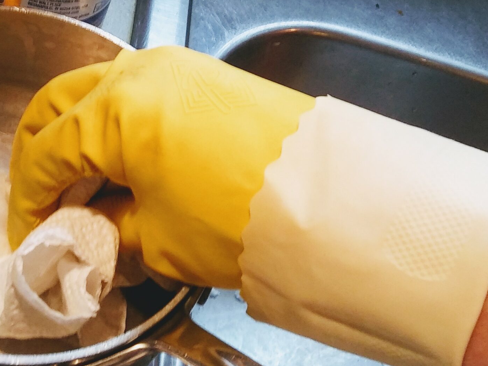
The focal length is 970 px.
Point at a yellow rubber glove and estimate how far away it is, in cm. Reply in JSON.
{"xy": [156, 154], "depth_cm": 44.4}
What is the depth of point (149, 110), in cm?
44.5
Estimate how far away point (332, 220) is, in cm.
41.8
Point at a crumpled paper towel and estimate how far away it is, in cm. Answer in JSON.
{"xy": [50, 279], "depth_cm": 49.4}
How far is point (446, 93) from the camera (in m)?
0.734
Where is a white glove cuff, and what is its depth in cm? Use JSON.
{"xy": [380, 237], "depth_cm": 41.7}
